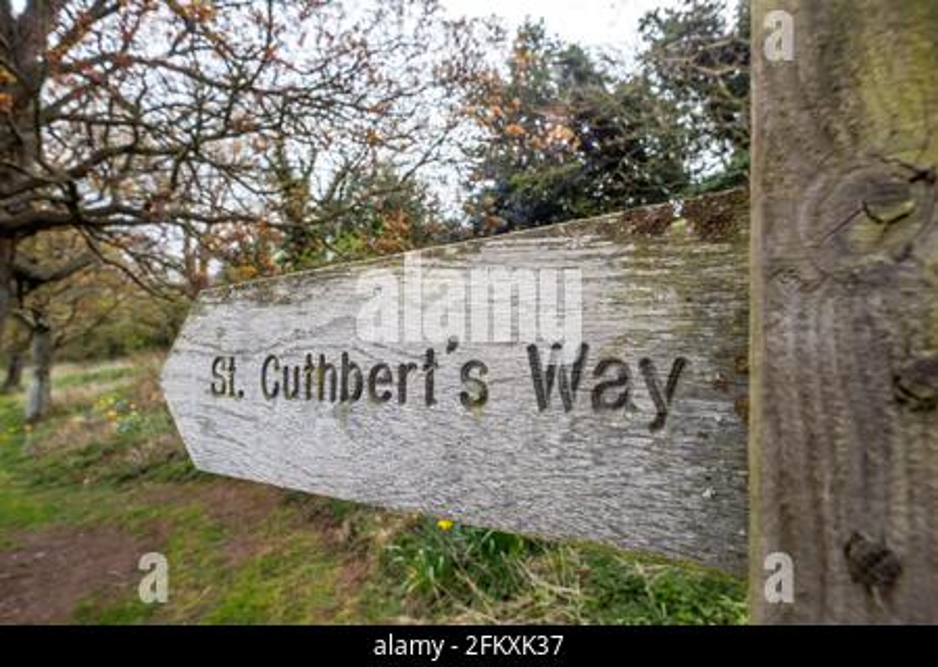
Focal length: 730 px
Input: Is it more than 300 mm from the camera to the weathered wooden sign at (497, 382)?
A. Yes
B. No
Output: A.
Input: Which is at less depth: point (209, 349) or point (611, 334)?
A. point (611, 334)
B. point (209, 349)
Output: A.
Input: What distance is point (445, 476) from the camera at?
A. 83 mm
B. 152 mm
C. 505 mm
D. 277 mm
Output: C.
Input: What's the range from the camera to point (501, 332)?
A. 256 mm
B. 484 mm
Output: B.
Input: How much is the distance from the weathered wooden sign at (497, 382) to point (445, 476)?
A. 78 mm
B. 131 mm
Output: A.
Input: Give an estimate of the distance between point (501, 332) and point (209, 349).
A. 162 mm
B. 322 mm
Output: B.
